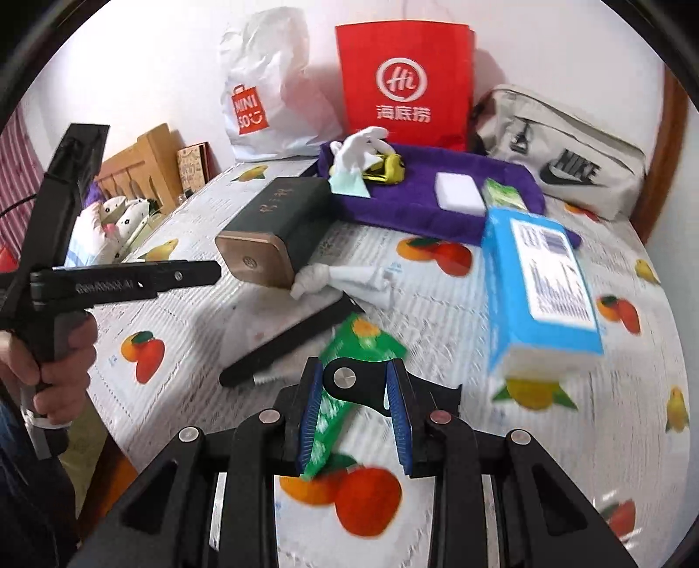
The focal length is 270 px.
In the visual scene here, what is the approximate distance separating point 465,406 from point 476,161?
388 mm

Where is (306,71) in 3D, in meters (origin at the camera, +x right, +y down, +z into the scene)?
(-0.094, -0.435, 0.375)

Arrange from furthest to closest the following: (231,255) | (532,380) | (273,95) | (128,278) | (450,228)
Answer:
(273,95), (450,228), (231,255), (532,380), (128,278)

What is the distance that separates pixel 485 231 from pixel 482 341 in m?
0.12

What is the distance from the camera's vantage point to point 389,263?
0.906 feet

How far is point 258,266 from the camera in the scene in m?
0.25

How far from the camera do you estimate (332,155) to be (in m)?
0.40

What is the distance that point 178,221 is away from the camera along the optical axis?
0.39 meters

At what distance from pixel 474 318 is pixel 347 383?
0.15m

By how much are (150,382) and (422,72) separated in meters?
0.56

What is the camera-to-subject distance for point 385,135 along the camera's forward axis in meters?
0.37

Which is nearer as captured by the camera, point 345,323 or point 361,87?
point 345,323

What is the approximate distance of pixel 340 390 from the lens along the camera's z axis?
125mm

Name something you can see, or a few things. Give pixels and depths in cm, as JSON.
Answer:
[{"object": "grey Nike bag", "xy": [563, 147], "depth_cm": 29.0}, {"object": "white sponge", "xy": [458, 192], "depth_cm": 29.7}, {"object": "crumpled white sock", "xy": [349, 275], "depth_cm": 25.3}, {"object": "green tissue pack", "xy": [502, 194], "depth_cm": 30.6}, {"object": "blue tissue box", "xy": [541, 284], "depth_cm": 16.9}, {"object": "red paper bag", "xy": [406, 83], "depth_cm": 33.9}]

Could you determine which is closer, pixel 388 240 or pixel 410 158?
pixel 388 240

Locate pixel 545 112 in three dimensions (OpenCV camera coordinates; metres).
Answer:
(0.314, -0.305, 0.278)

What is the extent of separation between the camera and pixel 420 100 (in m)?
0.35

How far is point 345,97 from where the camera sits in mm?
402
